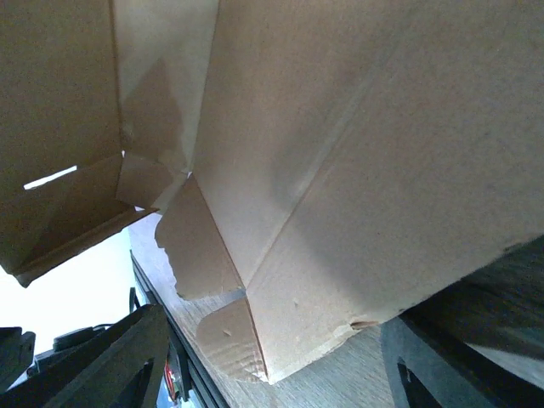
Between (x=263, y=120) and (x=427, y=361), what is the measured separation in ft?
0.34

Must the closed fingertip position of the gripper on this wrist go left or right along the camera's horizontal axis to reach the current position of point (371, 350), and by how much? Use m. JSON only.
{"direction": "right", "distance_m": 0.032}

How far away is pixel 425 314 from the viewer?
88 millimetres

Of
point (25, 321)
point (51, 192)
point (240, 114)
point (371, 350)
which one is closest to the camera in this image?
point (371, 350)

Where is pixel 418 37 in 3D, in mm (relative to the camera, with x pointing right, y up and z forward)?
(34, 38, 74)

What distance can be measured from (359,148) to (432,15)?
0.123ft

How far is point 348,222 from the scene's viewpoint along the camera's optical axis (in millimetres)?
105

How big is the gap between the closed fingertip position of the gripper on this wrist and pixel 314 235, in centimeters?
3.8

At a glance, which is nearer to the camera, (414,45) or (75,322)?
(414,45)

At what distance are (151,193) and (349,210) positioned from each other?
16.2 centimetres

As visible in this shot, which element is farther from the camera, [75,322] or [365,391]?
[75,322]

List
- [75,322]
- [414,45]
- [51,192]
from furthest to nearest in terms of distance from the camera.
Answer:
[75,322], [51,192], [414,45]

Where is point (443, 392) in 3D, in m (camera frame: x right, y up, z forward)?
(0.033, -0.036, 0.063)

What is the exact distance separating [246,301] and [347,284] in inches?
3.43

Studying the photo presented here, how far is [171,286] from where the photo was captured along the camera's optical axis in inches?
14.89

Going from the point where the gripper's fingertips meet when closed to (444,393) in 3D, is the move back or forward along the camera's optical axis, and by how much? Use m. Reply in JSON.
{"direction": "back", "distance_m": 0.032}

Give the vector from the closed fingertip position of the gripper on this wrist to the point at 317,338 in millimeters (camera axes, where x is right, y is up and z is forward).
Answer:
(16, -17, 31)

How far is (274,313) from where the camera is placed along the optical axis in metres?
0.16

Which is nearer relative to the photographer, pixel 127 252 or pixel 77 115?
pixel 77 115

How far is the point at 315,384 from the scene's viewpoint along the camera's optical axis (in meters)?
0.14

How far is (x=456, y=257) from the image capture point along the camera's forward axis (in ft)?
0.24

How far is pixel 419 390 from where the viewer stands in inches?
3.10

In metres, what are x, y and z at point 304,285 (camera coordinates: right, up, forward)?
(0.013, -0.032, 0.130)

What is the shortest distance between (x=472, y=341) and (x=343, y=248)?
1.68 inches

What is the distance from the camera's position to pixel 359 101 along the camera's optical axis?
9.4 cm

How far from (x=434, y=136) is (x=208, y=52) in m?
0.13

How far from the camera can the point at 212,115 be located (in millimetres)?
184
